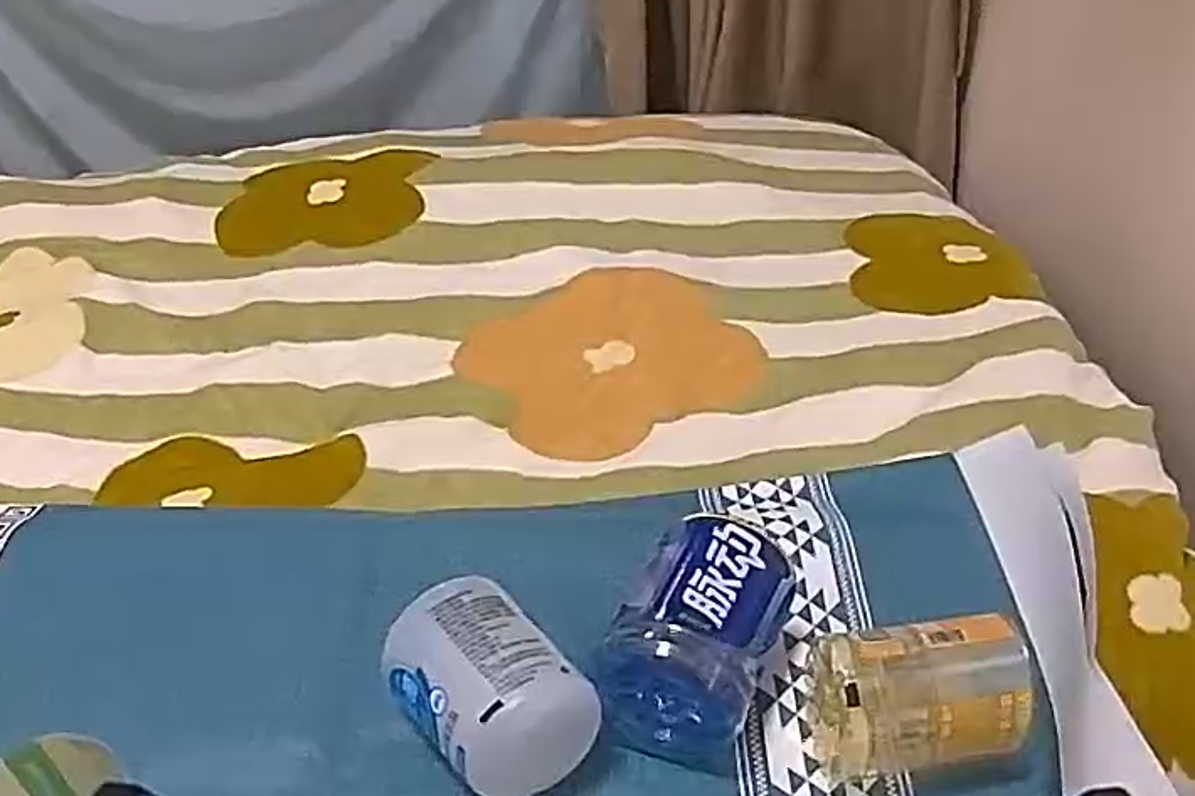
What's the blue label located at (727, 583)'s width?
5.6cm
How far away does the blue label located at (727, 583) sit from the point where this was shot?
41.7cm
